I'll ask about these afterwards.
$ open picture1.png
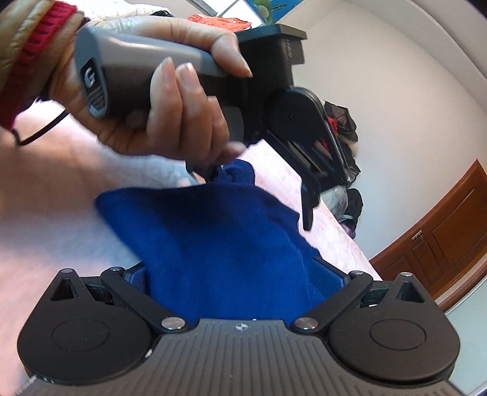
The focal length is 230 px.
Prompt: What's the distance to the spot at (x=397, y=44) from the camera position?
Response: 182.0cm.

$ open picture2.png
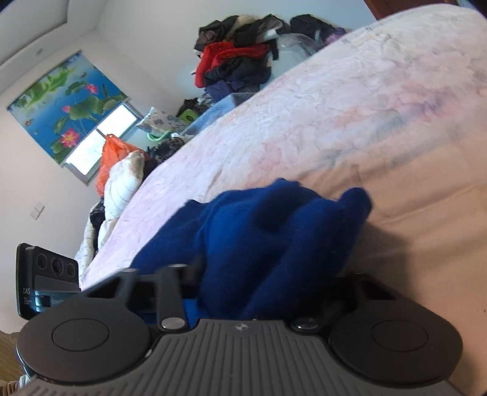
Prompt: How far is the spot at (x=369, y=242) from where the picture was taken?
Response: 11.4cm.

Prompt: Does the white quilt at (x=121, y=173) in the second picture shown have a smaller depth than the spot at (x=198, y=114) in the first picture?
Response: No.

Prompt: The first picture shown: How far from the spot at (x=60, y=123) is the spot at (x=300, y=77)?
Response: 289.6cm.

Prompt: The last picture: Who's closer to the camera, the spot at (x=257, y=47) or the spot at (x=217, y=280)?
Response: The spot at (x=217, y=280).

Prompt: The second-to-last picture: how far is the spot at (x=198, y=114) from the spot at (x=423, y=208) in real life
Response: 263.9cm.

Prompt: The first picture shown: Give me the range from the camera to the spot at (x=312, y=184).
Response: 19.0cm.

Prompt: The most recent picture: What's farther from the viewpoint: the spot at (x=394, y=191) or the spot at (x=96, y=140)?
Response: The spot at (x=96, y=140).

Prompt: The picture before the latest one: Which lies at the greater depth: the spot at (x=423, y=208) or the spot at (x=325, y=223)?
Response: The spot at (x=423, y=208).

